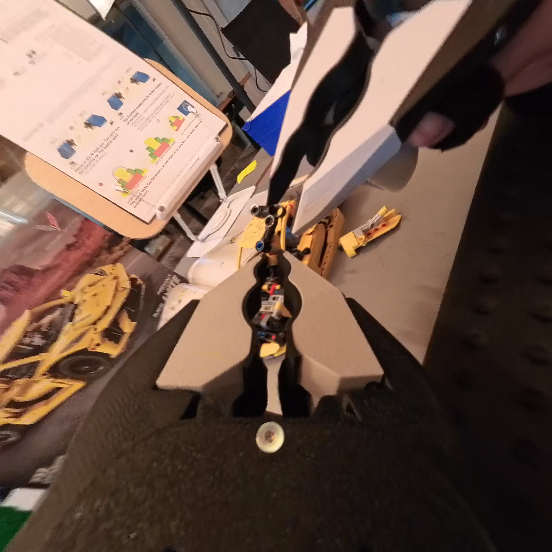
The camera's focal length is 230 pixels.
Query: Is the point at (448, 201) further away from the camera than the point at (321, 319)?
Result: Yes
Query: distance from the point at (474, 408) to the point at (16, 132)? (Unit: cm)
Result: Straight line: 67.2 cm.
Query: What's the camera depth reading for the point at (474, 408)? (Unit: cm)
Result: Close to 11.2 cm.
